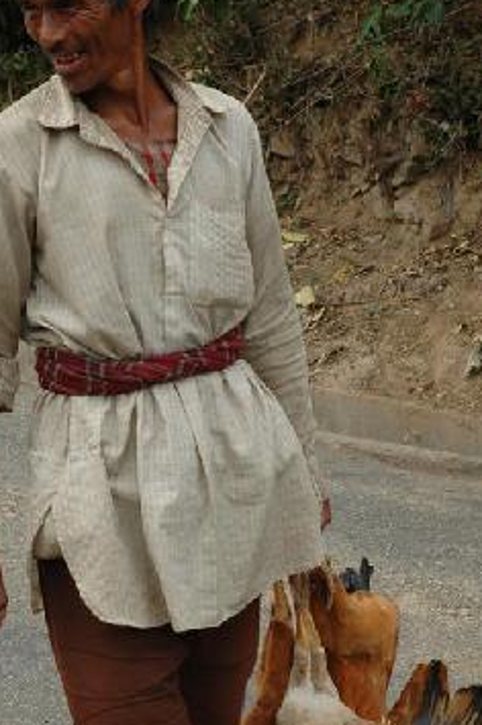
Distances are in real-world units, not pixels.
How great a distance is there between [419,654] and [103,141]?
2.93 metres

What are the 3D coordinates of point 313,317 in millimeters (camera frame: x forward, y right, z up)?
(9640, 336, 208)

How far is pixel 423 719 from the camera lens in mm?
3674

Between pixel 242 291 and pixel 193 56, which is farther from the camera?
pixel 193 56

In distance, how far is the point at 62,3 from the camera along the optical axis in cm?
328

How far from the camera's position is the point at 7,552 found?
22.4ft

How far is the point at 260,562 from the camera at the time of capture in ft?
11.4

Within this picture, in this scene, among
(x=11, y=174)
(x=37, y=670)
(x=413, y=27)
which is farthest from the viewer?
(x=413, y=27)

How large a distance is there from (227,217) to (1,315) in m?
0.41

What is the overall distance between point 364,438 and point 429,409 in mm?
324

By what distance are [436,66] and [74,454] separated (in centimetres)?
712

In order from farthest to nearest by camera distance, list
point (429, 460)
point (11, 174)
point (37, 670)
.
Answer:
point (429, 460) → point (37, 670) → point (11, 174)

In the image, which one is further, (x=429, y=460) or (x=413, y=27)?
(x=413, y=27)

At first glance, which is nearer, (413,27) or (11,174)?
(11,174)

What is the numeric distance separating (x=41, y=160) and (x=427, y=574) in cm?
359

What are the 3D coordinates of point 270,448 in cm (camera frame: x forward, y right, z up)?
(349, 5, -14)

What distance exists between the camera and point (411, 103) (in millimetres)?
10164

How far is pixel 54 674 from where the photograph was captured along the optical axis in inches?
220

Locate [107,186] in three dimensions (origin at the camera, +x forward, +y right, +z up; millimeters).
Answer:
(3331, -214, 281)

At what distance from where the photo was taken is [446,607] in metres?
6.32

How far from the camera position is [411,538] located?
7.12 metres

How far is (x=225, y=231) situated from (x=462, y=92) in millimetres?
6779

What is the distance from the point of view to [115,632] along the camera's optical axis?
338 cm
